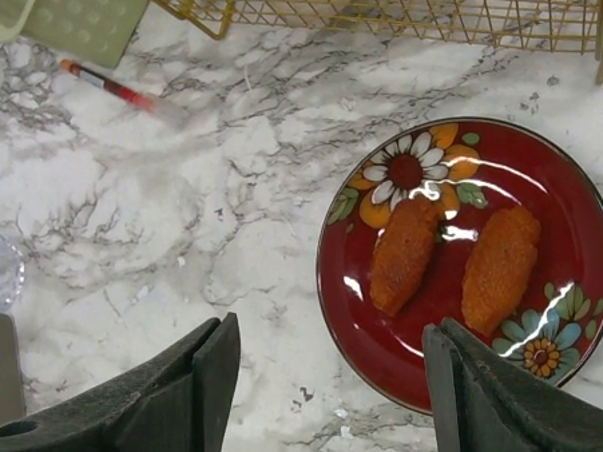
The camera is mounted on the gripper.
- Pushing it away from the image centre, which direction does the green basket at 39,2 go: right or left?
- Left
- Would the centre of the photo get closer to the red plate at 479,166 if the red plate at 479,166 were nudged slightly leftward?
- Yes
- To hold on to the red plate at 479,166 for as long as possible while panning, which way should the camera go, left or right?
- Right
